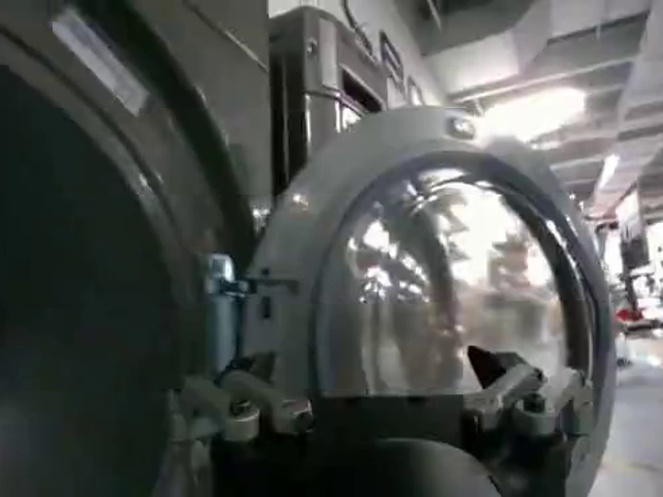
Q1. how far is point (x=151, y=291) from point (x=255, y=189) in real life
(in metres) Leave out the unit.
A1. 0.148

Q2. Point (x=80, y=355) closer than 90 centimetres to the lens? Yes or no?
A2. yes

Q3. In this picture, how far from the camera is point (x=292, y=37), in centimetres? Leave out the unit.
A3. 61.9

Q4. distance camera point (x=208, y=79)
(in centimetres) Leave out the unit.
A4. 43.7

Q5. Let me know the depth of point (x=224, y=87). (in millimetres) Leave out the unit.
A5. 456

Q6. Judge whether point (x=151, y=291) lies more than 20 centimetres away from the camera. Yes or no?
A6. yes

